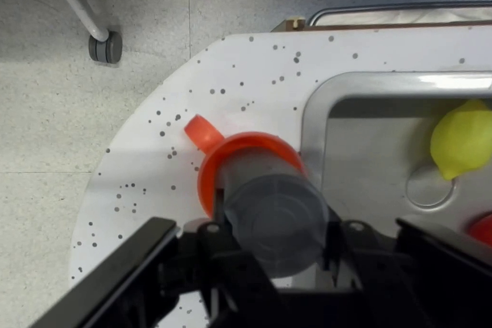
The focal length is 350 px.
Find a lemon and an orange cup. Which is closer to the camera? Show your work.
Lemon: at (467, 130), depth ≈ 24.4 cm
Orange cup: at (201, 137), depth ≈ 21.2 cm
Comparison: 21.2 < 24.4
Answer: orange cup
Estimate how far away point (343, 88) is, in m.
0.207
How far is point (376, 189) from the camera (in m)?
0.291
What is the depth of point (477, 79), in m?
0.205
